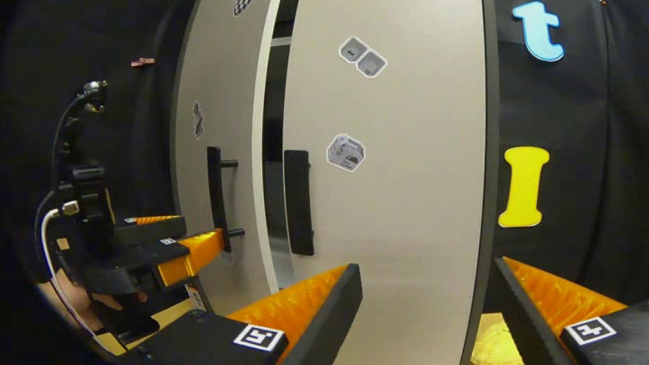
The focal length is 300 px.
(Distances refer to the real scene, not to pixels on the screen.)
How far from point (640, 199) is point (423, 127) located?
0.892 meters

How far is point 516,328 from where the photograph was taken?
86 mm

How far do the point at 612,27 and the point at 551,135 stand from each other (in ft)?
2.020

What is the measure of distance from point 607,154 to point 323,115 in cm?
103.7

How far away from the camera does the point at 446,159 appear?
1.013 feet

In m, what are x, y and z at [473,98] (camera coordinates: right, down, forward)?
(0.167, -0.109, 0.285)

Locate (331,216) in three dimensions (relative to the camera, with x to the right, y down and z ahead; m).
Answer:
(0.007, 0.049, 0.374)

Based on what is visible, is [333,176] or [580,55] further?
[580,55]

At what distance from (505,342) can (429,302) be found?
0.351m

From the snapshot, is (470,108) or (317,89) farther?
(317,89)

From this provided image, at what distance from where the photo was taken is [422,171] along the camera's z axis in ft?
1.055

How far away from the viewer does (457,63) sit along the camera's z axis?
285 millimetres

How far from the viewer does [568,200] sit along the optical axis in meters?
0.759

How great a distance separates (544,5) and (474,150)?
1.000 m

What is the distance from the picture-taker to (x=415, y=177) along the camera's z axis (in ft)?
1.070

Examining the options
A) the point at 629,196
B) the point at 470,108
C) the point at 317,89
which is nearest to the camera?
the point at 470,108

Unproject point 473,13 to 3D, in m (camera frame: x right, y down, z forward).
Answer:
(0.172, -0.239, 0.265)

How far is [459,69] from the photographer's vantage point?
0.935 feet

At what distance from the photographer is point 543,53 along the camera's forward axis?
26.76 inches

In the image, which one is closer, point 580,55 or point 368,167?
point 368,167

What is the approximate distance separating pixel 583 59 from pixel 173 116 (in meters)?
1.260

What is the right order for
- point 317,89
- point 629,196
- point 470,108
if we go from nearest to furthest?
point 470,108, point 317,89, point 629,196

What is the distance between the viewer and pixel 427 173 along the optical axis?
32.0cm
